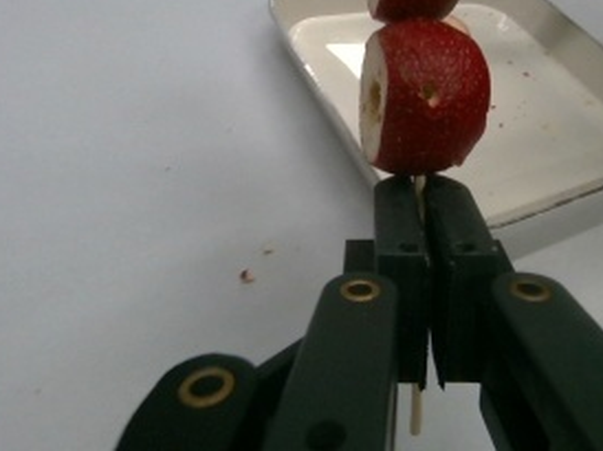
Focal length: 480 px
The span of the fruit near (423, 71) from edge to edge is 27 mm.
Of the white tray near (586, 128) and the fruit near (423, 71), the one with the larger depth is the white tray.
distance from the white tray near (586, 128) to the fruit near (423, 71) is roughly 156 mm
